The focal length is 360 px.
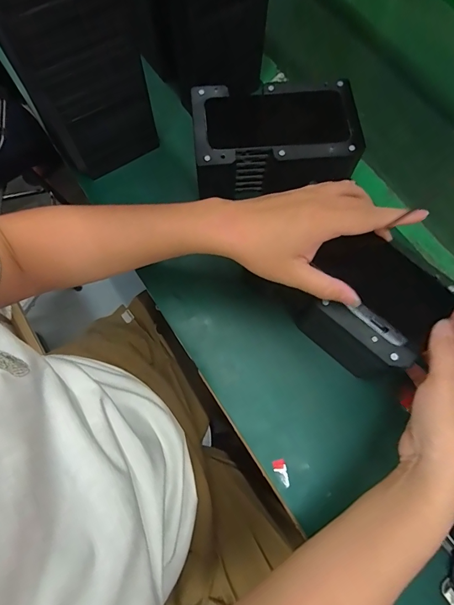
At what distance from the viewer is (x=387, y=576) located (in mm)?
264

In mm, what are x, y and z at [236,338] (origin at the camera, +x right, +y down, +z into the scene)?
(11, 41, 414)

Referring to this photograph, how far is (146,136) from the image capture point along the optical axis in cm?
46.6

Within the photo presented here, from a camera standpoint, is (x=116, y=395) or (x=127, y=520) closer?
(x=127, y=520)

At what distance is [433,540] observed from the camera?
0.843 feet

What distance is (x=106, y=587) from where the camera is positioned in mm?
236

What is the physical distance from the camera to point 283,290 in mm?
413

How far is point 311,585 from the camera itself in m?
0.284

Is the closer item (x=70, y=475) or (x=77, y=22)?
(x=70, y=475)

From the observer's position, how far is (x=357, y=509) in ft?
0.990

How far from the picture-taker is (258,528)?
0.529 metres

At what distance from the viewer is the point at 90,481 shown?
27.0 cm

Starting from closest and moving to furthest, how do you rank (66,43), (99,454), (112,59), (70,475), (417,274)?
(70,475) → (99,454) → (66,43) → (112,59) → (417,274)

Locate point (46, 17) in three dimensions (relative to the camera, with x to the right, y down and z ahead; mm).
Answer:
(-150, -237, 298)

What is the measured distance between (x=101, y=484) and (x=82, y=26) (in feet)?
1.291

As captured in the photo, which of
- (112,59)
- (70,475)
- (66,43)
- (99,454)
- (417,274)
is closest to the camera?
(70,475)

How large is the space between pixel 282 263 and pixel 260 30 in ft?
1.068

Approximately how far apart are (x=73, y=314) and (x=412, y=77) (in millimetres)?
1184

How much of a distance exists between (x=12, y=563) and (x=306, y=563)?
225 mm

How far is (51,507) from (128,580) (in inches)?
3.33

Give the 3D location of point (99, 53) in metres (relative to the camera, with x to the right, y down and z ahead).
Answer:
(-0.124, -0.244, 0.350)

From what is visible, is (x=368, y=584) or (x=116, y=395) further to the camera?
(x=116, y=395)

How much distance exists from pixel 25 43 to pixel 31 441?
12.78 inches
